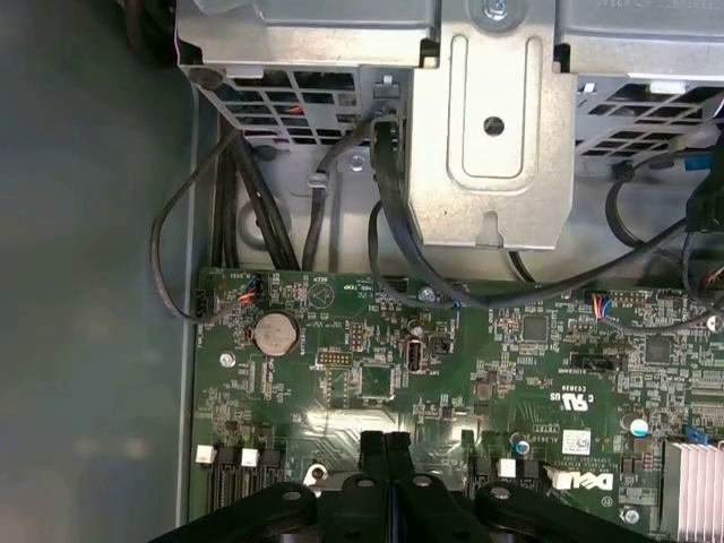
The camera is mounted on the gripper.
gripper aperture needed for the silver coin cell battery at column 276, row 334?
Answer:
2.2 cm
